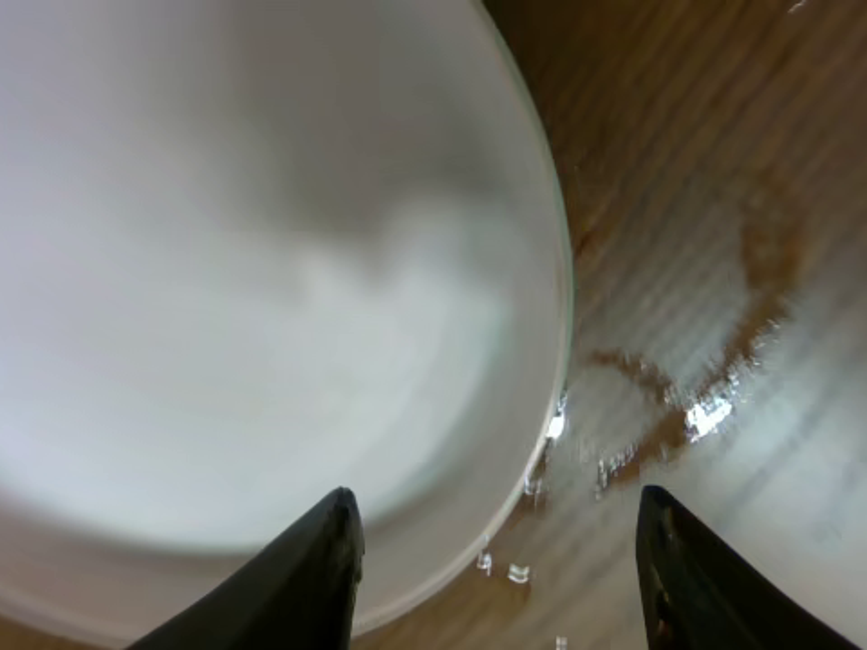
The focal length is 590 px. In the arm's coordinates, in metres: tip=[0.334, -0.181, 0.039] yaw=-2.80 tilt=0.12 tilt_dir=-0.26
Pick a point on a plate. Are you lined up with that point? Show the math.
Plate: at (244, 251)
Going straight down, the gripper lands at: (510, 400)
Offset right in the picture ≈ -0.060 m
Offset up in the picture ≈ 0.034 m
Picture right, in the arm's axes = (cos(yaw), sin(yaw)) = (cos(-2.80), sin(-2.80)) = (-0.942, -0.335)
Picture up, in the arm's axes = (-sin(yaw), cos(yaw)) = (0.335, -0.942)
Move = offset right × picture right + offset up × picture up = -0.060 × (-0.942, -0.335) + 0.034 × (0.335, -0.942) = (0.068, -0.012) m
Target = tip + move = (0.334, -0.181) + (0.068, -0.012) = (0.402, -0.193) m
Distance to move = √(0.068² + (-0.012)²) = 0.069 m
Lined up (within 0.02 m)? 0.069 ≥ 0.02, so no
